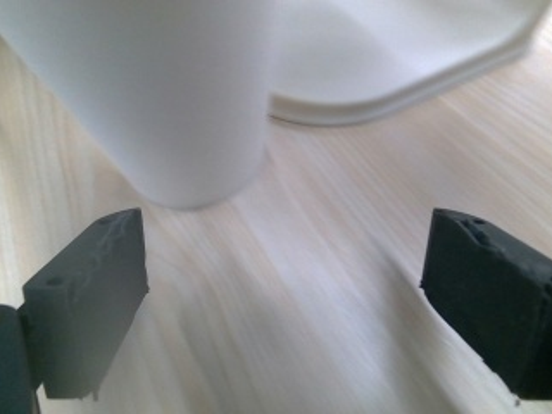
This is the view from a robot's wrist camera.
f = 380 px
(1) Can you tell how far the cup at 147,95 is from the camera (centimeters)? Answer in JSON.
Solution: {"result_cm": 8.3}
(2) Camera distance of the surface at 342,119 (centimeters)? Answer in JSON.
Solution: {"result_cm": 14.6}
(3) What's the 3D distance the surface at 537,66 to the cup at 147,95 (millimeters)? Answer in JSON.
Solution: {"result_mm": 164}
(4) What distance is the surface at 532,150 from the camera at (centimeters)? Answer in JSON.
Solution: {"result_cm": 14.2}
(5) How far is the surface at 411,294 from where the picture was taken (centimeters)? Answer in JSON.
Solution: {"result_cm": 11.7}
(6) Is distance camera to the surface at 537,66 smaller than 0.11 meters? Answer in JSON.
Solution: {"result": false}
